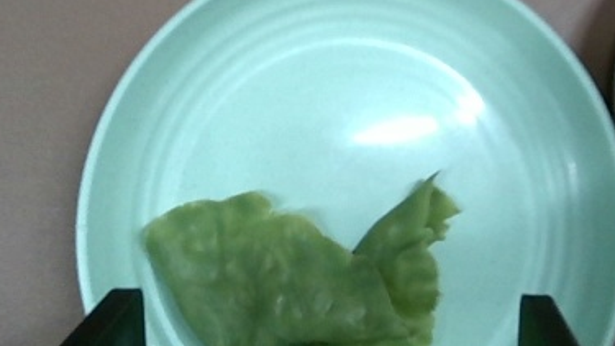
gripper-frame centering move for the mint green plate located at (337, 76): left by 4 millimetres, then up by 57 millimetres
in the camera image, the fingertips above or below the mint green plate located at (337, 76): below
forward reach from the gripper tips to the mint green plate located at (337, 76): 96 millimetres
